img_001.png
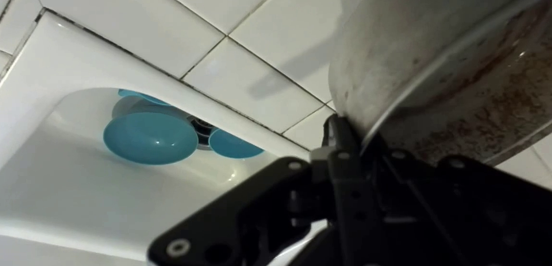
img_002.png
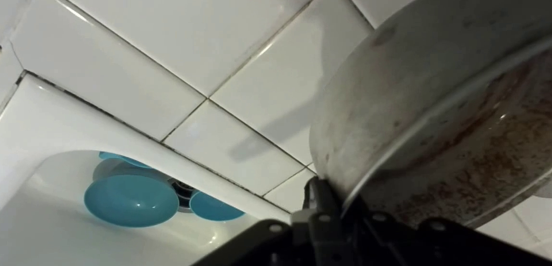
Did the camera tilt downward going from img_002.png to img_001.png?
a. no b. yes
b.
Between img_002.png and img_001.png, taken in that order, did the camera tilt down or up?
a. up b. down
b.
